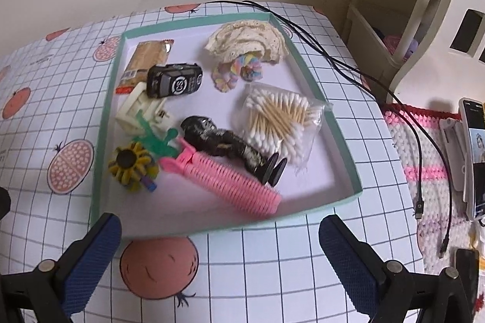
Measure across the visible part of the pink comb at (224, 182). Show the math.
Real span ≈ 9.4 cm
Edge pixels: (177, 156), (275, 211)
Apparent span = √((275 - 177)² + (211 - 156)²) = 112 px
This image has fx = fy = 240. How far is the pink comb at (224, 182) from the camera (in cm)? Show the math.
Depth = focal length · real span / apparent span = 240 · 9.4 / 112 = 20.1 cm
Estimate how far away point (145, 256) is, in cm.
18.5
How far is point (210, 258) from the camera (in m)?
0.183
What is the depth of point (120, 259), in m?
0.183
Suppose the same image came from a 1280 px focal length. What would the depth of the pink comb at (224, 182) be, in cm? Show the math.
Depth = focal length · real span / apparent span = 1280 · 9.4 / 112 = 107.4 cm
